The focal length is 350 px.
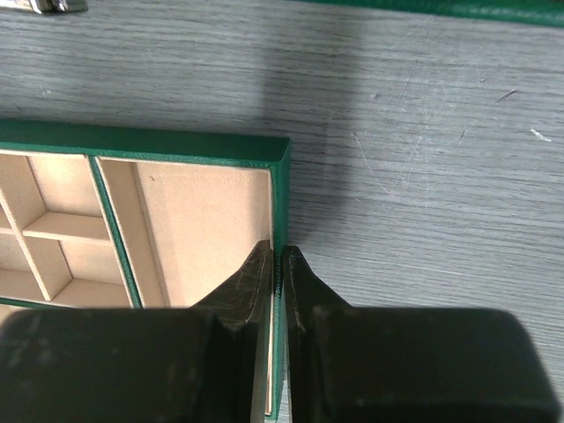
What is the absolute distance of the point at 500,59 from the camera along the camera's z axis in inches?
4.18

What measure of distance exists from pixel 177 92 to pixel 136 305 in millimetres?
99

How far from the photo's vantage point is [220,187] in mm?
140

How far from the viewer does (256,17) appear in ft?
0.364

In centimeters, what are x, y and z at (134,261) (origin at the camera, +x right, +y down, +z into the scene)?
(-6.6, 2.2, 15.1)

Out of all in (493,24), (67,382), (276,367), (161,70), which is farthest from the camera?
(276,367)

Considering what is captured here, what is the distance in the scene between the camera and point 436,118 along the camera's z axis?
0.388 feet

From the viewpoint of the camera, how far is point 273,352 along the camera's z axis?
162 millimetres

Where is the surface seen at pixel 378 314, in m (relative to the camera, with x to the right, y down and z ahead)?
(0.009, 0.010, 0.034)

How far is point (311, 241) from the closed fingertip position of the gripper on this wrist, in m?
0.016

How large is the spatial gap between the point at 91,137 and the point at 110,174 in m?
0.015

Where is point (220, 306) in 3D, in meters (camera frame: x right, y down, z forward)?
(-0.015, 0.022, 0.081)

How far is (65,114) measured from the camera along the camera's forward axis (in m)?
0.139

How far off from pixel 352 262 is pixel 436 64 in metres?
0.085

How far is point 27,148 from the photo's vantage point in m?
0.122

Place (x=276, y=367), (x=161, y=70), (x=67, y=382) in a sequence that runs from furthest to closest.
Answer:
1. (x=276, y=367)
2. (x=161, y=70)
3. (x=67, y=382)

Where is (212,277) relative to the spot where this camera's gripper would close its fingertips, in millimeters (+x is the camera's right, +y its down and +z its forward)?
(-31, 14, 16)

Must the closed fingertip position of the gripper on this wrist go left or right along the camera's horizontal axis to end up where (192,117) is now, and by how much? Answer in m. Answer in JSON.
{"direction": "left", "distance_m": 0.032}

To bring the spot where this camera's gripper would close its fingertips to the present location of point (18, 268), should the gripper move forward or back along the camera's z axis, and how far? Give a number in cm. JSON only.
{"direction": "forward", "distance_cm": 3.1}

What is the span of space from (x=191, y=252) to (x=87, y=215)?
5.1 cm

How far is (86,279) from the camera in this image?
17.8cm

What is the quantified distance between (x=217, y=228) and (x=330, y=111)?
69mm

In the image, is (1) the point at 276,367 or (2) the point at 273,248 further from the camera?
(1) the point at 276,367

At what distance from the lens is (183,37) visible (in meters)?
0.117

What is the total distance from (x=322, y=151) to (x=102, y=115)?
8.9cm

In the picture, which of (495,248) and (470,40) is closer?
(470,40)
